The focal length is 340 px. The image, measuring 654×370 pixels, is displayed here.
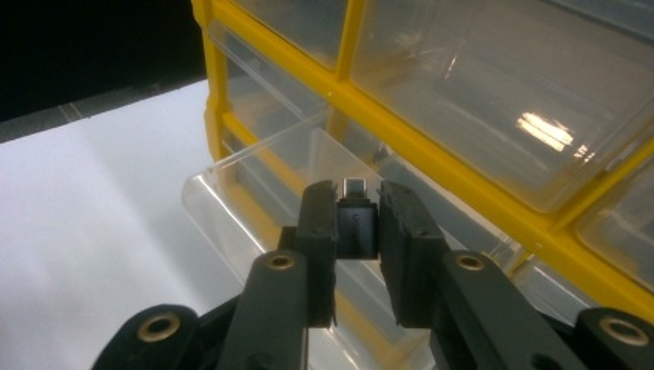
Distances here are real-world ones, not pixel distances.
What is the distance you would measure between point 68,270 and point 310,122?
0.28 meters

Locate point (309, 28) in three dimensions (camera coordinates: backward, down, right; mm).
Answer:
(-184, -86, -9)

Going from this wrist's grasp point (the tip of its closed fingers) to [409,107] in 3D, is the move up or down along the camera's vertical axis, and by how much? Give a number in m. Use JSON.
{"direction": "up", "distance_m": 0.043}

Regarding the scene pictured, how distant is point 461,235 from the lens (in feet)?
0.54

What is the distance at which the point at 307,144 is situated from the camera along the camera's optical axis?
187mm

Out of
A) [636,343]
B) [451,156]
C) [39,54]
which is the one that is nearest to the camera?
[636,343]

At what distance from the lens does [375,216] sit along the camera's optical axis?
0.09 m

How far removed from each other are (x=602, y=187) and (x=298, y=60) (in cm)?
15.3

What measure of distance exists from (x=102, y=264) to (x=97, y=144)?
172mm

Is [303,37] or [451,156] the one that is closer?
[451,156]

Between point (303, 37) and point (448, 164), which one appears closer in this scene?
point (448, 164)

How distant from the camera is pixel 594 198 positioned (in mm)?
115

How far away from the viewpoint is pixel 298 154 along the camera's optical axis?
186 millimetres

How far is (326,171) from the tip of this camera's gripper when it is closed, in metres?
0.08

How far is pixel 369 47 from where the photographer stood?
0.527ft

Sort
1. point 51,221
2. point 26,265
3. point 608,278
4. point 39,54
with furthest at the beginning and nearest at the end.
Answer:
point 39,54 → point 51,221 → point 26,265 → point 608,278

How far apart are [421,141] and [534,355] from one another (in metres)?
0.12

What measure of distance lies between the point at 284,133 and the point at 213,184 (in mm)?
46

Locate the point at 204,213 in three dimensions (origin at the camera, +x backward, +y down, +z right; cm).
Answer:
(-13.9, 1.2, -5.1)

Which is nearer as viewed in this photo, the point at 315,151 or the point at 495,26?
the point at 495,26

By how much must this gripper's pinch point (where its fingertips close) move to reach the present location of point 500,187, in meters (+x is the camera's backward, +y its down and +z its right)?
(-0.029, -0.005, 0.065)

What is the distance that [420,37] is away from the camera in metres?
0.14

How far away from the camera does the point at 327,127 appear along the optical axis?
7.48 inches

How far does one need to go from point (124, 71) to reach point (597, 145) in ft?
4.58

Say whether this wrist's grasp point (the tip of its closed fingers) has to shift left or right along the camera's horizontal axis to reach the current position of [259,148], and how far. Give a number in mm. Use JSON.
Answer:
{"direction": "left", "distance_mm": 42}

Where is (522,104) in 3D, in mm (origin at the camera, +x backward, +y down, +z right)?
(-125, -30, 73)

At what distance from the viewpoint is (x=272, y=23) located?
0.669 feet
